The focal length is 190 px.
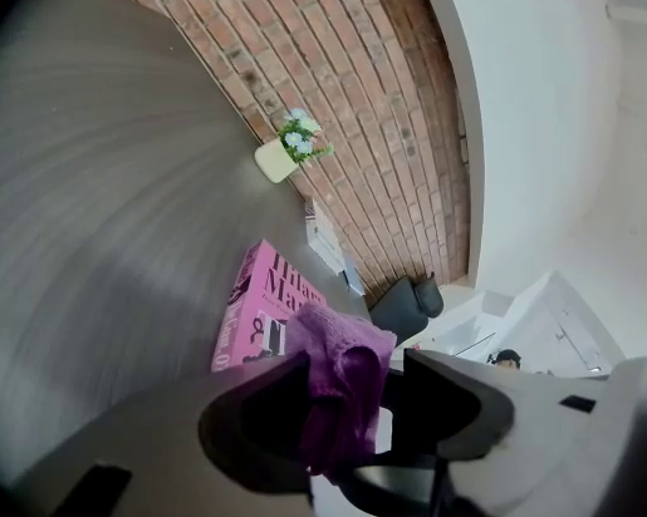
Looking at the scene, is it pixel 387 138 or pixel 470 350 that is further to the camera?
pixel 470 350

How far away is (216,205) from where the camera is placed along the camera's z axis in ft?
0.812

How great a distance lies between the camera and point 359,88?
45.5cm

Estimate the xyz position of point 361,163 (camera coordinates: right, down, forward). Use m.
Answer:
(0.125, -0.337, 0.620)

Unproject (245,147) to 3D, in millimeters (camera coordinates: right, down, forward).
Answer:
(-199, -271, 425)

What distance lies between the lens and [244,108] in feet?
1.525

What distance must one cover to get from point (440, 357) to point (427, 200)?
2.776 ft

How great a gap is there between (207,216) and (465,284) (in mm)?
1515

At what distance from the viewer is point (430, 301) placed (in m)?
1.026

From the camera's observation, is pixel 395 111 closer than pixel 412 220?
Yes

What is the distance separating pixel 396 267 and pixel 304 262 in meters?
0.736

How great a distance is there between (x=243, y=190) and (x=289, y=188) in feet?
0.960

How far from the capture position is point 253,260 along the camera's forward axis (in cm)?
22.8

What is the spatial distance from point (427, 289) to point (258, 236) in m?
0.994

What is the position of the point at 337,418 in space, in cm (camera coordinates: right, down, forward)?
(0.4, 8.3, 8.1)

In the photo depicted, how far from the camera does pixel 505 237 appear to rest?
30.17 inches

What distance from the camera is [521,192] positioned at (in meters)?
0.577

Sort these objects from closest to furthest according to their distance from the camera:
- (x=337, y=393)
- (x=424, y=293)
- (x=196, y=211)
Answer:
(x=337, y=393) < (x=196, y=211) < (x=424, y=293)

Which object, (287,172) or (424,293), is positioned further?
(424,293)

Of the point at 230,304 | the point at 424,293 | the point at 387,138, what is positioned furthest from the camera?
the point at 424,293

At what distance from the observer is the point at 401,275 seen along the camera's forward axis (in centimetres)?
106.1

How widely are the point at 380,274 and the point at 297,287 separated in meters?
0.828

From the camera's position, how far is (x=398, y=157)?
0.612 meters
